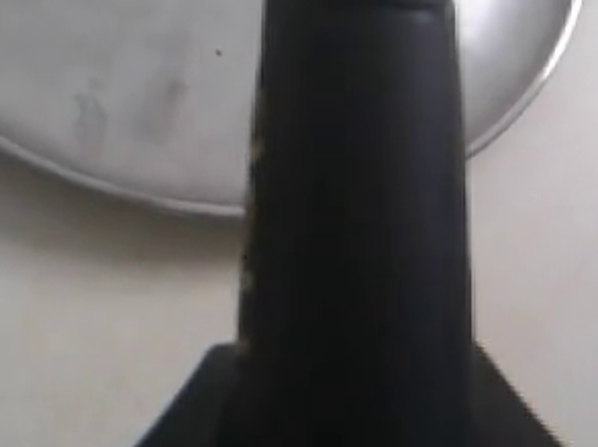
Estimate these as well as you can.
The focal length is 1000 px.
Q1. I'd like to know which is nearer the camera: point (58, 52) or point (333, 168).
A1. point (333, 168)

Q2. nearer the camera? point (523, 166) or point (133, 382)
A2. point (133, 382)

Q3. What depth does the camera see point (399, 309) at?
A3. 86 mm

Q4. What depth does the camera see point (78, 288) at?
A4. 290 mm

